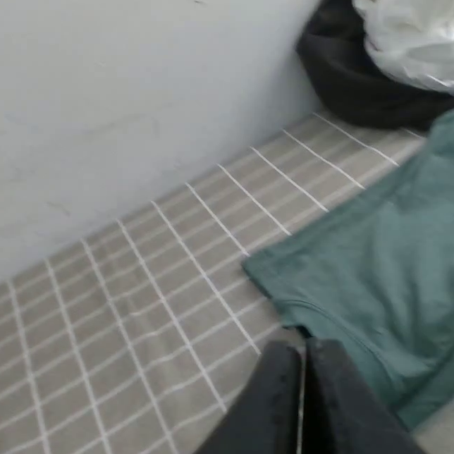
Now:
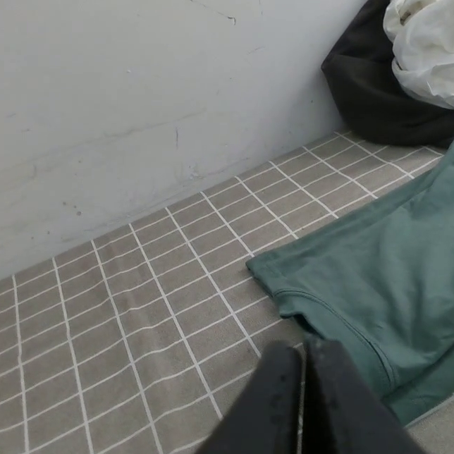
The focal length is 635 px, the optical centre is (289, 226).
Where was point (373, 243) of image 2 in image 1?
[366, 243]
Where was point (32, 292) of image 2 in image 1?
[30, 298]
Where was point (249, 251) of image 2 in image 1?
[242, 248]
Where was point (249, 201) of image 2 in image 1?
[236, 193]
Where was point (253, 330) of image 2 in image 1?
[254, 333]
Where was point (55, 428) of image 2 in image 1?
[75, 442]
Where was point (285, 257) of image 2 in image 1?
[279, 256]
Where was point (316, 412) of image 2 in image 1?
on the gripper
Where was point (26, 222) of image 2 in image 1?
[14, 227]
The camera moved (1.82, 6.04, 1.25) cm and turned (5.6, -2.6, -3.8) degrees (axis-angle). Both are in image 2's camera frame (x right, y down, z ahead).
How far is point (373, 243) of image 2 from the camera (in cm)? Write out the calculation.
Match in image 1: (366, 243)
Lens distortion: small
With the camera's turn undone = (366, 243) rotated by (-5.6, 2.6, 3.8) degrees = (393, 312)
Shift in y = 312 - 243 = 69 px
Pixels from centre = 312 - 226 = 86 px
Depth = (focal length × move down - pixels from centre × move ahead) / shift = (635 × 6.04 - 86 × 1.25) / 69 = (3835.4 - 107.5) / 69 = 3727.9 / 69 = 54.0 cm
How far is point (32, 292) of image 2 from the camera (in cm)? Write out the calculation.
Match in image 1: (30, 298)
Lens distortion: small
With the camera's turn undone = (30, 298) rotated by (-5.6, 2.6, 3.8) degrees = (53, 343)
Shift in y = 343 - 292 = 51 px
Pixels from centre = 343 - 226 = 117 px
Depth = (focal length × move down - pixels from centre × move ahead) / shift = (635 × 6.04 - 117 × 1.25) / 51 = (3835.4 - 146.25) / 51 = 3689.15 / 51 = 72.3 cm
